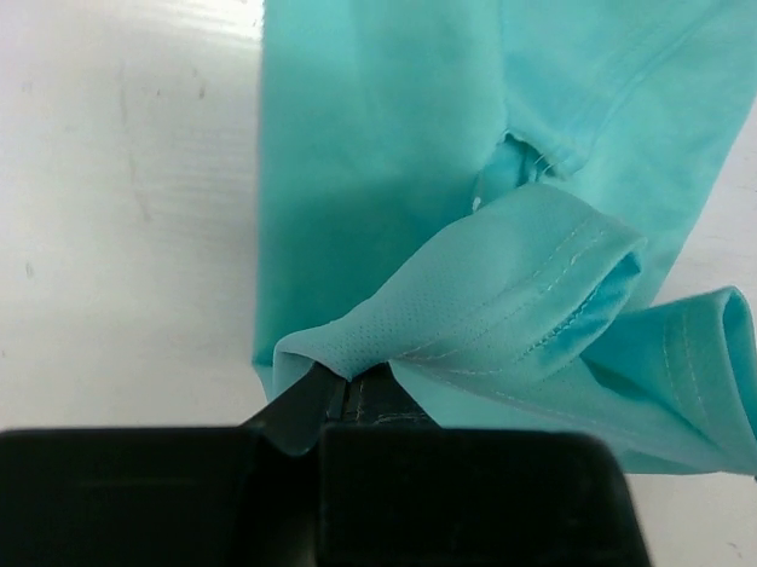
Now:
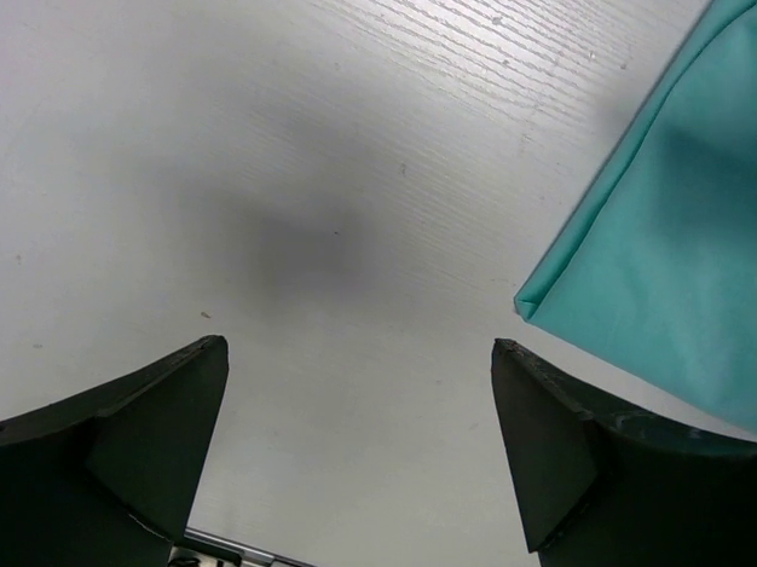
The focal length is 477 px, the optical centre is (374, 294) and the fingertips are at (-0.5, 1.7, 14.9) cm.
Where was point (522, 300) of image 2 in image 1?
[254, 361]
